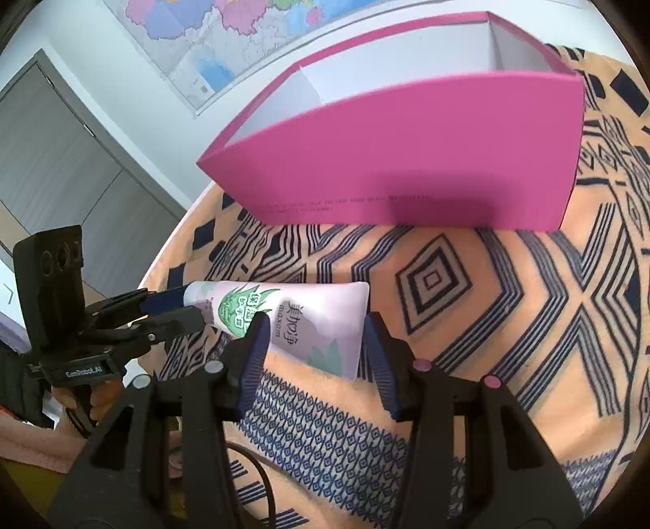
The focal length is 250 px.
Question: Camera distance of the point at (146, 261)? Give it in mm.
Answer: 1158 millimeters.

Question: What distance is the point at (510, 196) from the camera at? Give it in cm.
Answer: 10.7 centimeters.

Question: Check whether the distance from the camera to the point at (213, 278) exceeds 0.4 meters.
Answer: No.

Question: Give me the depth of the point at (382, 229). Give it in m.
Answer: 0.187 meters.

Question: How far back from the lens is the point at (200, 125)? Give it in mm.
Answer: 653 millimeters.

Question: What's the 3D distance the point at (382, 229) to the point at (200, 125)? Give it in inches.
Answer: 28.9 inches.

